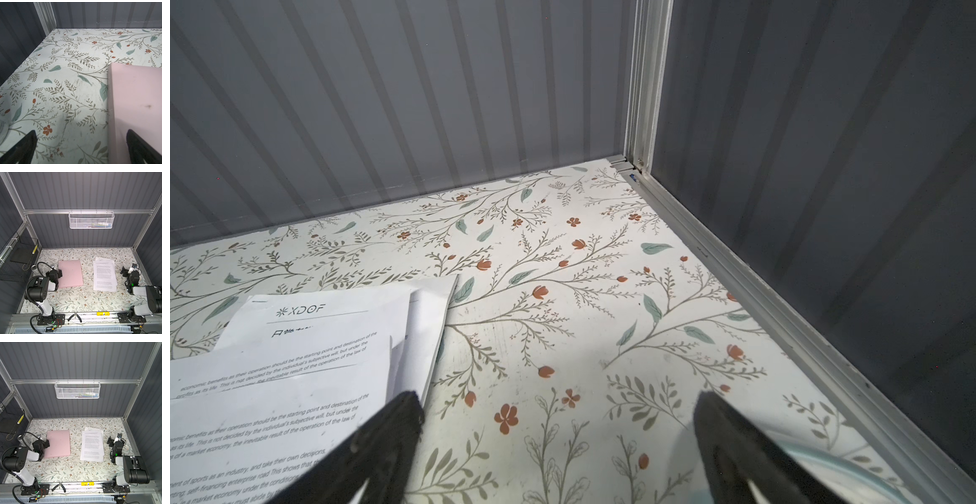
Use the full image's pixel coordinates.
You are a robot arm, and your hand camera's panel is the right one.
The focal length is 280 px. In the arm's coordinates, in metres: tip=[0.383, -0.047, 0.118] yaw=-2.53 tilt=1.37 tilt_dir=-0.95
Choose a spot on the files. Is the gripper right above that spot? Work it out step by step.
Files: at (300, 349)
Going straight down, the gripper lands at: (567, 498)
Error right in the picture ≈ -0.228 m
Error up in the picture ≈ 0.100 m
Picture right, in the arm's axes = (cos(yaw), sin(yaw)) = (cos(-2.53), sin(-2.53)) = (-0.819, -0.574)
Picture up, in the arm's axes = (-sin(yaw), cos(yaw)) = (0.574, -0.819)
Move = error right × picture right + error up × picture up = -0.228 × (-0.819, -0.574) + 0.100 × (0.574, -0.819) = (0.244, 0.049) m
Goal = tip + move = (0.383, -0.047) + (0.244, 0.049) = (0.627, 0.002) m
Distance to move = √(0.244² + 0.049²) = 0.249 m
Lined up (within 0.02 m)? 0.249 ≥ 0.02, so no
